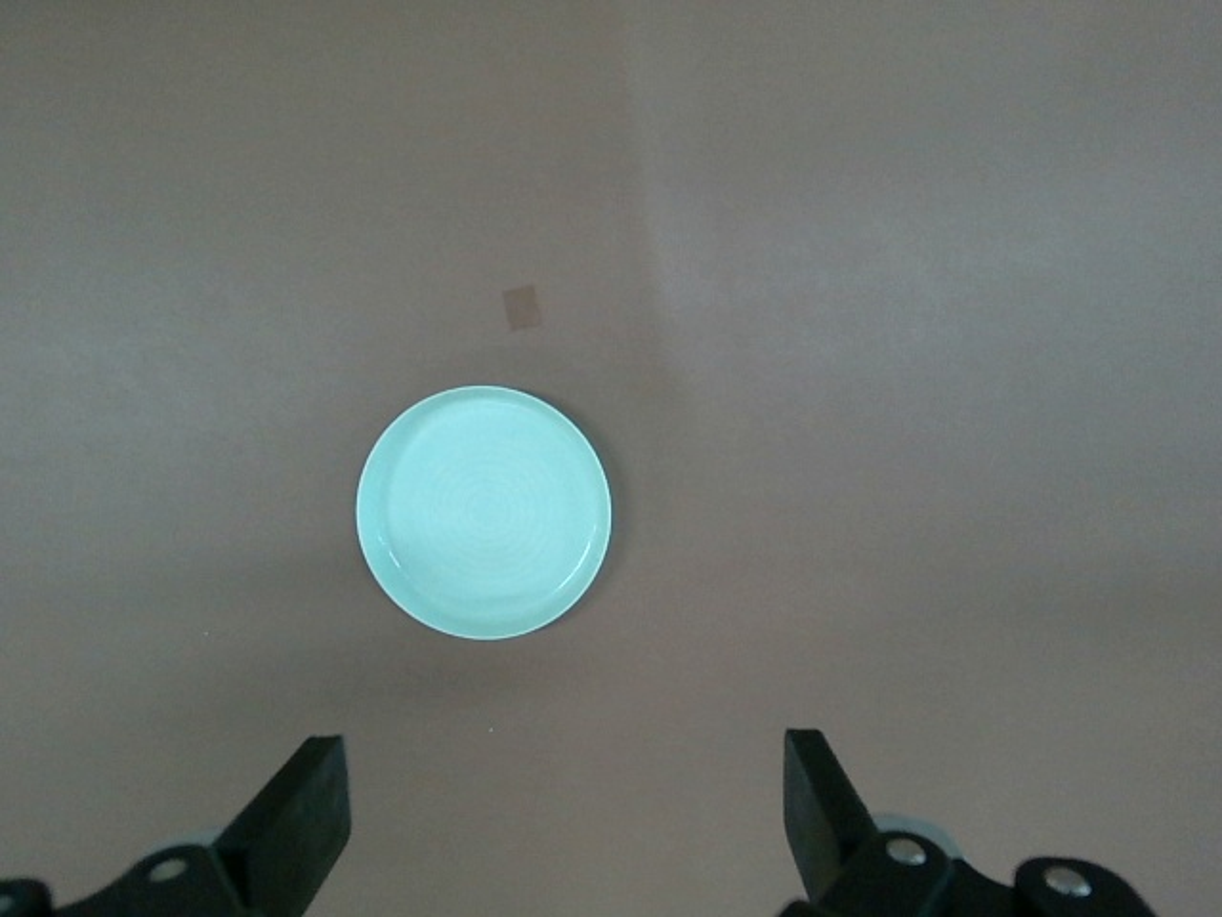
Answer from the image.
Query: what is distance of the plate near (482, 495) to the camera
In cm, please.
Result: It's about 54.9 centimetres away.
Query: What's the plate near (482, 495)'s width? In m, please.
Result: Close to 0.185 metres.
